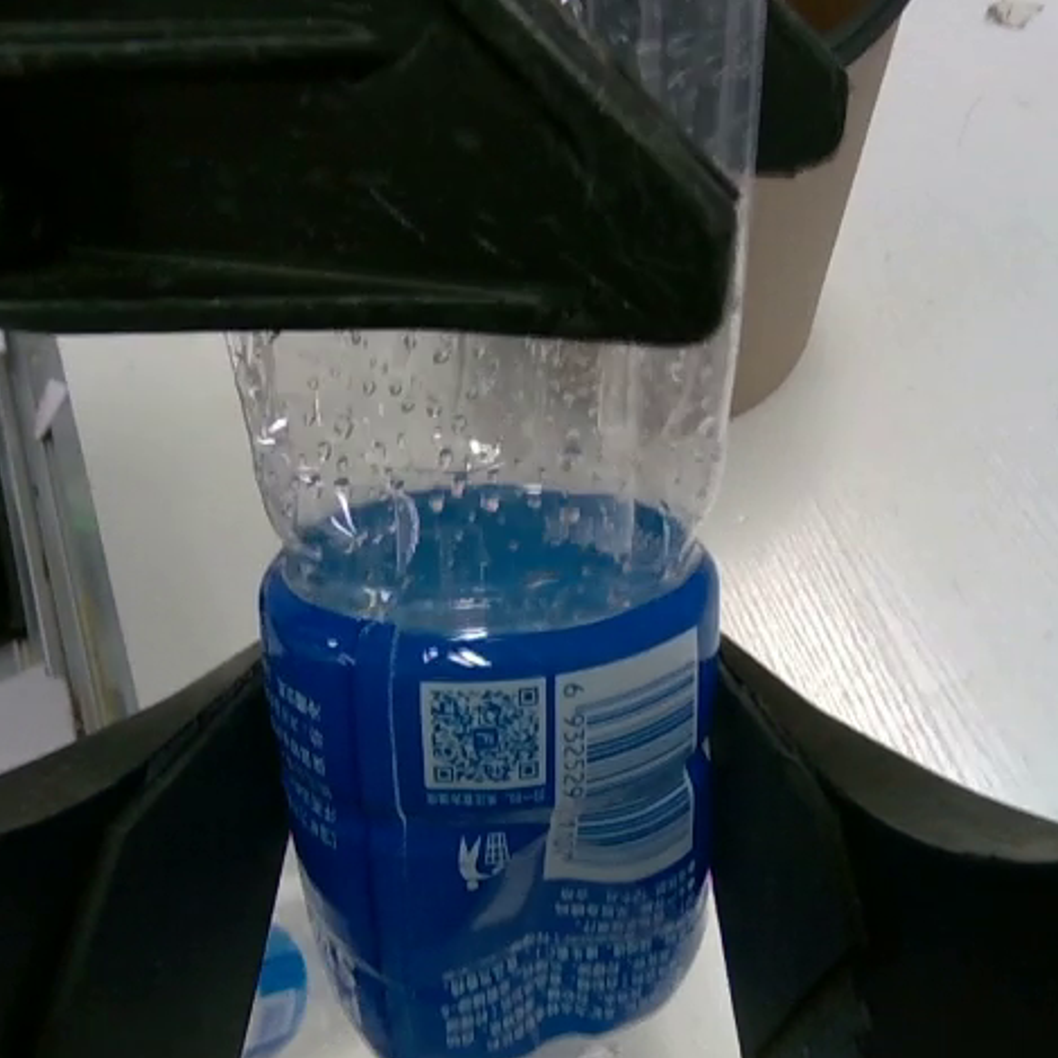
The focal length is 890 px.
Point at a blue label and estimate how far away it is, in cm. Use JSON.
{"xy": [499, 795], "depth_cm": 10.5}
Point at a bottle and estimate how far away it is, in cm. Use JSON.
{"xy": [488, 592], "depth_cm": 10.8}
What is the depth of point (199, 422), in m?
0.56
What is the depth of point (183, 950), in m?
0.09
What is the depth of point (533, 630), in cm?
10.1
